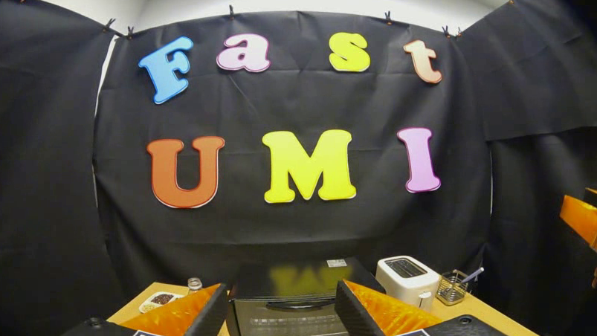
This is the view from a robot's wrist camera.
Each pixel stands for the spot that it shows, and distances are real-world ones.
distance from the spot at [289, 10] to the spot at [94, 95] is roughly 97.5cm
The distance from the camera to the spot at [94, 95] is 67.2cm.
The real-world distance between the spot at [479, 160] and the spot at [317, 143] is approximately 71.5cm.
